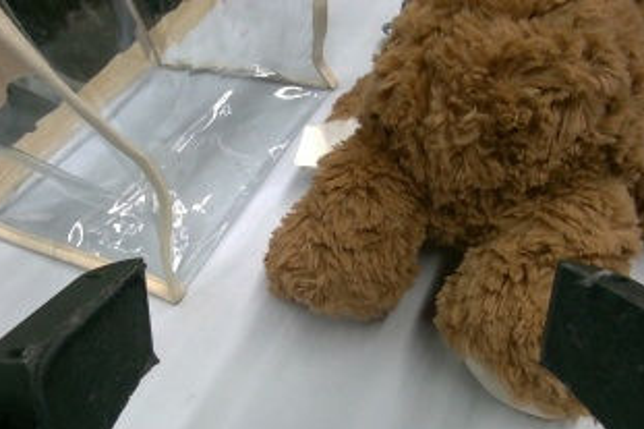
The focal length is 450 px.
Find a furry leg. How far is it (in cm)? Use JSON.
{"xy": [346, 239], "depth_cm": 21.1}
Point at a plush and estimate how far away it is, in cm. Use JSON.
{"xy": [533, 154], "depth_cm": 16.7}
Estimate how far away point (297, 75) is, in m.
0.410
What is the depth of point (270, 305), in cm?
27.8
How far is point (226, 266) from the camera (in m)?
0.302
